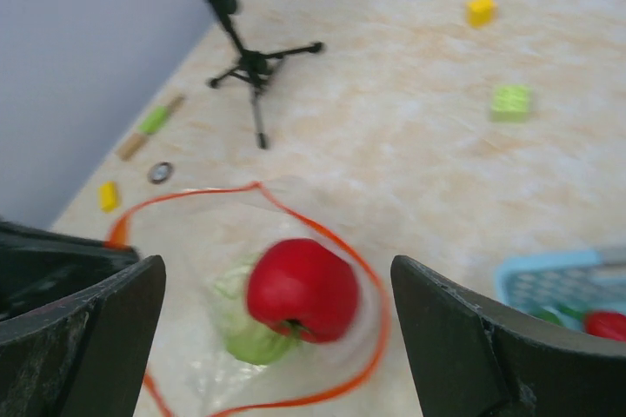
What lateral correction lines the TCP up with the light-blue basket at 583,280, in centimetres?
Maybe 21 cm to the right.
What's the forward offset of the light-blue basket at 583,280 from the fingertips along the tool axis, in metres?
Roughly 0.05 m.
